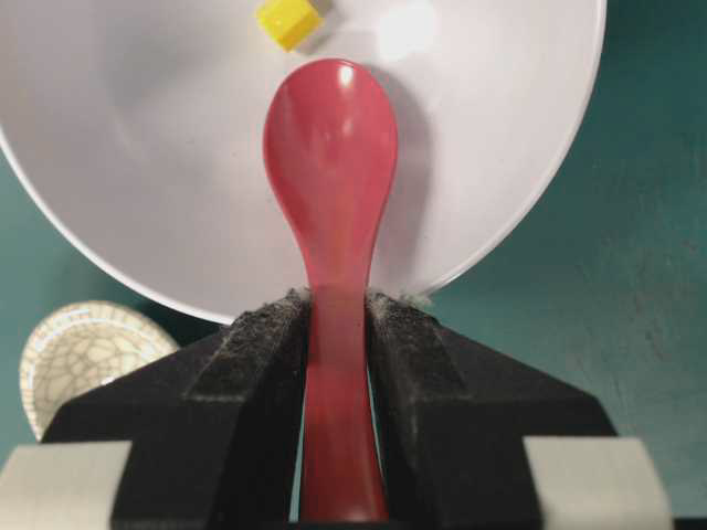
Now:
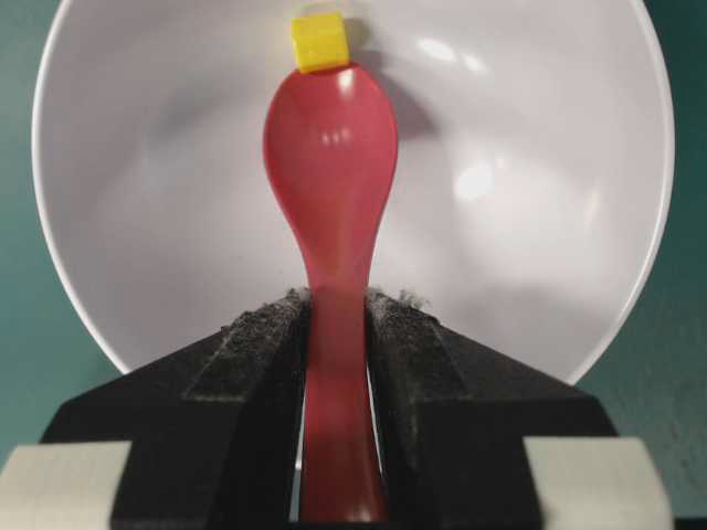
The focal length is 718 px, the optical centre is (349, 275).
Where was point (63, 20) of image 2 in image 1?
out of view
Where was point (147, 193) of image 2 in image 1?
[75, 38]
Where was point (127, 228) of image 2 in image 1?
[54, 72]
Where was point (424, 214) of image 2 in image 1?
[371, 61]
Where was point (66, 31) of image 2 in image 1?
out of view
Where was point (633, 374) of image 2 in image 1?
[593, 228]
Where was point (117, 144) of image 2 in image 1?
out of view
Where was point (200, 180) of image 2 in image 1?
[133, 28]
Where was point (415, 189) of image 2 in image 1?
[361, 34]
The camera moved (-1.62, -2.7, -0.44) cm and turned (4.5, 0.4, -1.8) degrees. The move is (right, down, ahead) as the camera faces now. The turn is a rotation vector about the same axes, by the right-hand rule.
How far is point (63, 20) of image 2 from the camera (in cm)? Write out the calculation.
Match in image 1: out of view, so can't triangulate
Depth by eye ≈ 16.6 cm
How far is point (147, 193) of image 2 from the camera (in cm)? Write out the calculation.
Match in image 1: (75, 38)
Lens distortion: small
With the camera's turn undone = (75, 38) rotated by (-4.5, -0.4, 1.8) degrees = (82, 90)
Shift in y = 90 - 193 = -103 px
Pixels from centre = 90 - 275 = -185 px
Depth = (focal length · move down - pixels from centre · move ahead) / shift = (718 · (-2.7) - (-185) · (-0.44)) / (-103) = (-1938.6 - 81.4) / (-103) = -2020 / (-103) = 19.6 cm
